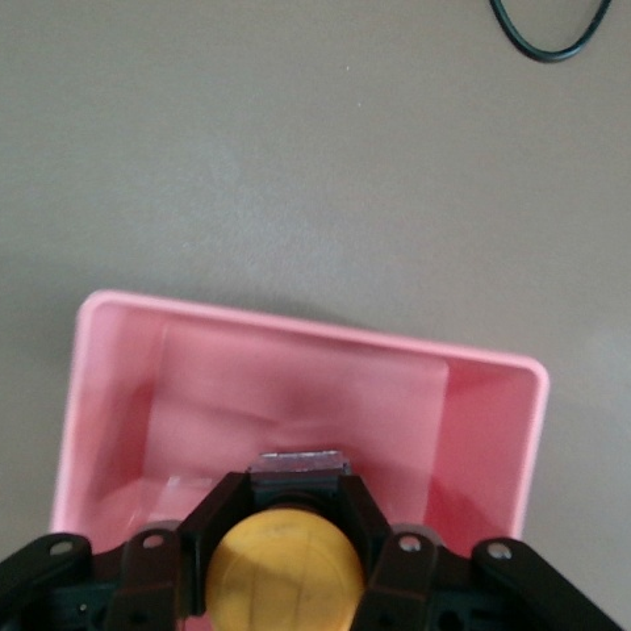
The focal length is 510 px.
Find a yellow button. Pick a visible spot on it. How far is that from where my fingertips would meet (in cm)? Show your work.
Where the fingertips would meet: pixel (297, 502), depth ≈ 16.4 cm
Yellow button: pixel (285, 563), depth ≈ 12.1 cm
Forward = object depth − fingertip depth = 12.1 − 16.4 = -4.3 cm
Right of the fingertips ≈ 0.0 cm
Down from the fingertips ≈ -0.1 cm
Straight-line distance = √(forward² + right² + down²) = √((-4.3)² + 0.0² + (-0.1)²) = 4.3 cm
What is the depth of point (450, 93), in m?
0.225
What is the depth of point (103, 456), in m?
0.171
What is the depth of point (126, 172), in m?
0.213
